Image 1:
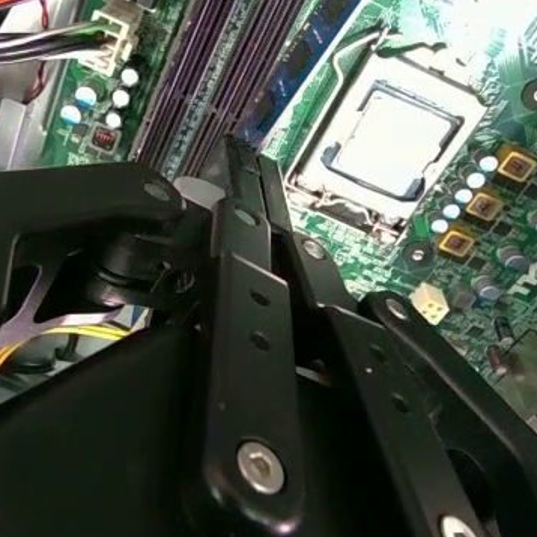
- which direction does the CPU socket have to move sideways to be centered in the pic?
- left
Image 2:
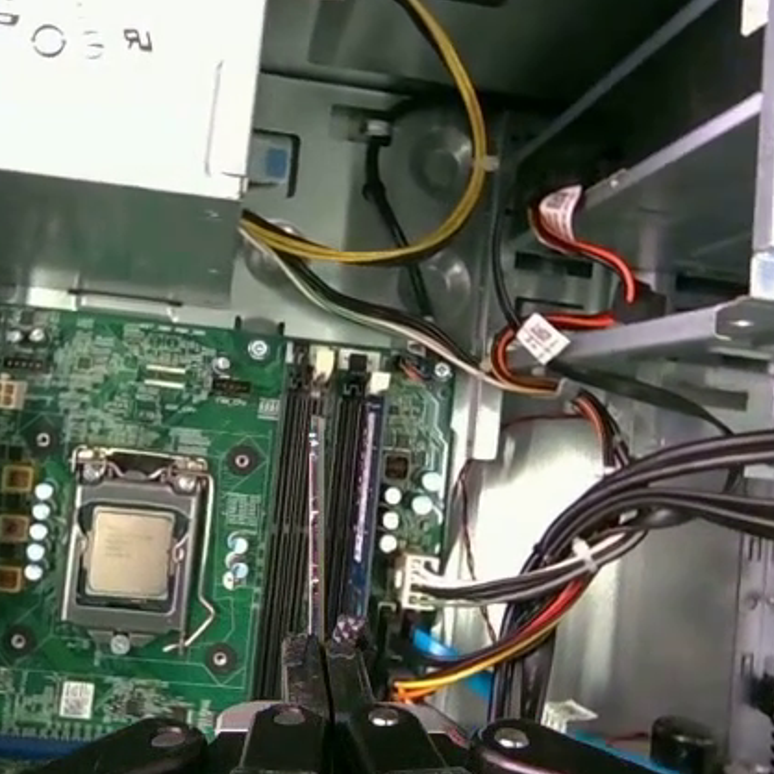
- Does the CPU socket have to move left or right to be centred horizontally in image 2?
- right
